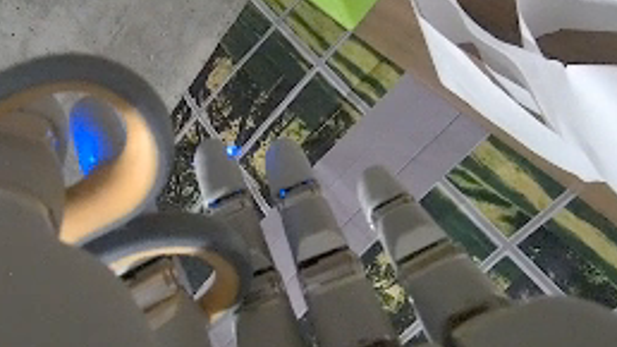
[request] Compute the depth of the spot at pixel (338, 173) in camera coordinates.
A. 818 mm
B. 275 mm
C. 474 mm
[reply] A. 818 mm
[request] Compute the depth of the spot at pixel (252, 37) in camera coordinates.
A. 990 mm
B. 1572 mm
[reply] A. 990 mm
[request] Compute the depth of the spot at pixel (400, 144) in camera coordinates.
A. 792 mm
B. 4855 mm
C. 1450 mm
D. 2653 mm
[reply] A. 792 mm
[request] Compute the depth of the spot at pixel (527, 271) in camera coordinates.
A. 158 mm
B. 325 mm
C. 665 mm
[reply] C. 665 mm
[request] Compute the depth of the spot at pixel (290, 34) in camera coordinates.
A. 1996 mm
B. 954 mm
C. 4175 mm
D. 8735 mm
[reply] B. 954 mm
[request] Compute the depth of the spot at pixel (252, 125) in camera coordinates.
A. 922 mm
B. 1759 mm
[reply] A. 922 mm
